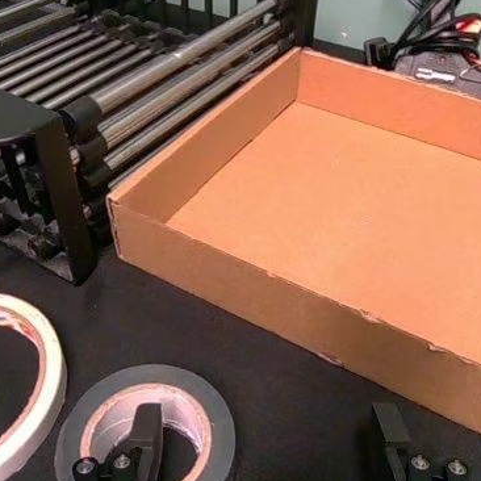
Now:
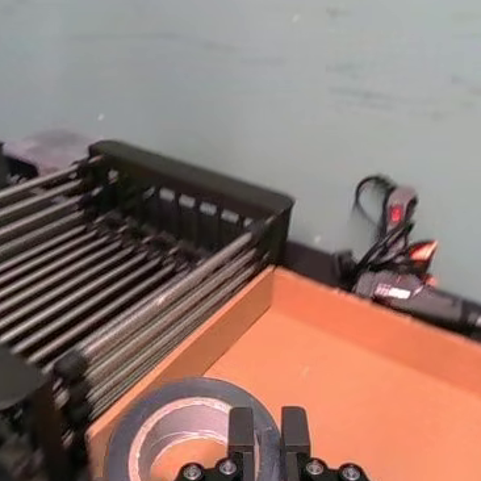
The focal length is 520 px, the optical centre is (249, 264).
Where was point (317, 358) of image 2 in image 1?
[352, 145]
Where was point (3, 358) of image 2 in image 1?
[0, 99]
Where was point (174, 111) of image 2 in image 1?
out of view
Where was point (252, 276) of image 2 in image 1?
[278, 55]
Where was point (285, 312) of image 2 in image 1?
[314, 102]
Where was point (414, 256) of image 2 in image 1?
[462, 31]
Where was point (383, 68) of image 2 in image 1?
out of view
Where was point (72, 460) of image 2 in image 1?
[93, 240]
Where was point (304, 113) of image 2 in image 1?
out of view
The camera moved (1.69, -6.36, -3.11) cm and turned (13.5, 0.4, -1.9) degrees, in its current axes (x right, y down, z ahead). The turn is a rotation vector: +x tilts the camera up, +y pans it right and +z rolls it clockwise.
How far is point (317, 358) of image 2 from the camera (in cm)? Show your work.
Match in image 1: (352, 145)
Lens distortion: small
Without the rotation = (352, 145) rotated by (-13.5, -0.4, 1.9) degrees = (348, 273)
Disparity in y = 273 - 358 = -85 px
Pixels from centre = 273 - 264 = 9 px
Depth = (focal length * move down - pixels from centre * move ahead) / disparity = (520 * (-6.36) - 9 * (-3.11)) / (-85) = (-3307.2 - (-27.99)) / (-85) = -3279.21 / (-85) = 38.6 cm
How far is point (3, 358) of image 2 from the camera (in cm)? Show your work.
Match in image 1: (0, 99)
Lens distortion: small
Without the rotation = (0, 99) rotated by (-13.5, -0.4, 1.9) degrees = (11, 219)
Disparity in y = 219 - 358 = -139 px
Pixels from centre = 219 - 264 = -45 px
Depth = (focal length * move down - pixels from centre * move ahead) / disparity = (520 * (-6.36) - (-45) * (-3.11)) / (-139) = (-3307.2 - 139.95) / (-139) = -3447.15 / (-139) = 24.8 cm
